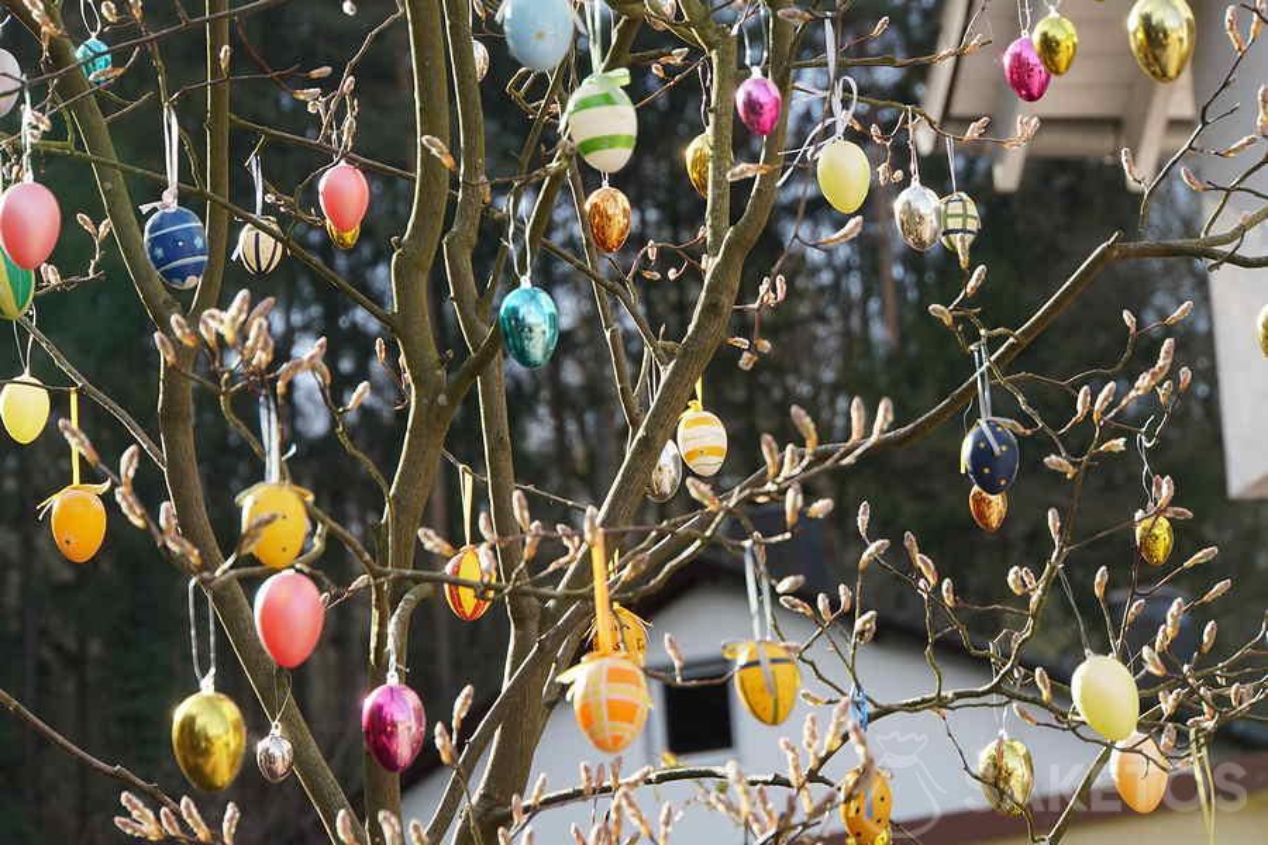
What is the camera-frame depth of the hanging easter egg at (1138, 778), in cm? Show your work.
Opposite edges: (1138, 733), (1138, 813)
Physical span across the line of sight ≈ 10.4 cm
Span in the image = 813 - 733 = 80 px
Focal length ≈ 1650 px
Depth = focal length · physical span / span in the image = 1650 · 10.4 / 80 = 214.5 cm
